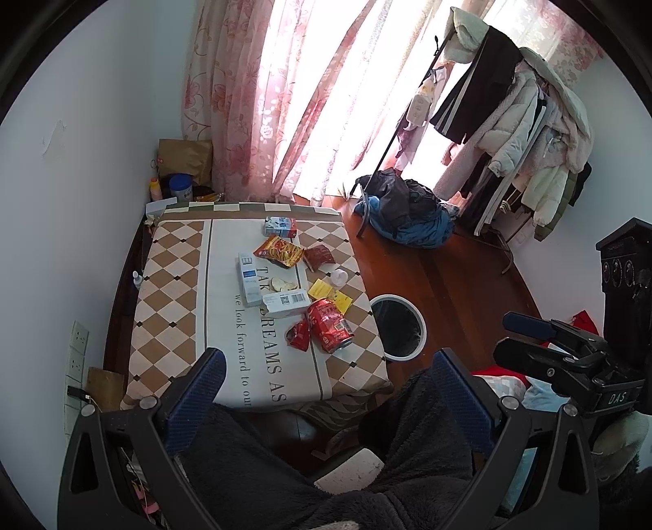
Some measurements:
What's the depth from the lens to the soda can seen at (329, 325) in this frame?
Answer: around 19.9 inches
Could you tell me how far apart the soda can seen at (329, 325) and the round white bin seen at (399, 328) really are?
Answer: around 20.7 inches
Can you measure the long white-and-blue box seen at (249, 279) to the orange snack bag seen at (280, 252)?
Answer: around 4.9 inches
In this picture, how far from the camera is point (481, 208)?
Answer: around 48.3 inches
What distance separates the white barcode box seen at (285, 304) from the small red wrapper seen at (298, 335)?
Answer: around 2.9 inches
